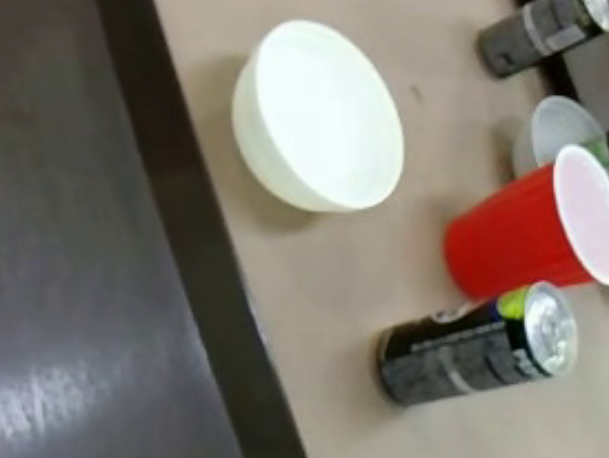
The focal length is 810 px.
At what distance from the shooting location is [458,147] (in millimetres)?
610

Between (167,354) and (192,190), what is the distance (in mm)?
82

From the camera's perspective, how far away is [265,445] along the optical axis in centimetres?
39.3

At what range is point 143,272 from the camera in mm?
396

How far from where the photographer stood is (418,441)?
0.484 m

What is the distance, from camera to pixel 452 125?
613 millimetres

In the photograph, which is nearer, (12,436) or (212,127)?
(12,436)

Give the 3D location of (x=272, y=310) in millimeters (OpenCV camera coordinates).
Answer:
(-18, 44, 434)

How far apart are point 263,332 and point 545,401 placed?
0.301 meters

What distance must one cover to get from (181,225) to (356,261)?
129 mm

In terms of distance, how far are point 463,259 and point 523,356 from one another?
14.3 centimetres

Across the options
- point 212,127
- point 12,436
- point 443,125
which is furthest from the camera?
point 443,125

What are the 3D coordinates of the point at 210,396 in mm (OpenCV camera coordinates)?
(-49, 84, 400)

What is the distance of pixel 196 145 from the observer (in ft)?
1.311

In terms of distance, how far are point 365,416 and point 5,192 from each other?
0.239 metres

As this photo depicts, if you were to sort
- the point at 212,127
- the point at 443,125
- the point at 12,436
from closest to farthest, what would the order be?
the point at 12,436
the point at 212,127
the point at 443,125

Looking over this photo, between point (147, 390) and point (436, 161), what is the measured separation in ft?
0.969

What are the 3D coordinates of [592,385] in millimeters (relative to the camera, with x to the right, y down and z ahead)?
(246, 133, 650)

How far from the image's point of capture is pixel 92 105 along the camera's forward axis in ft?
1.314

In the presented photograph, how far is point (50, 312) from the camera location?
35.3cm

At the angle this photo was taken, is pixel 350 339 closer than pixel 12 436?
No

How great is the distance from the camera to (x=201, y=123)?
43.9 centimetres
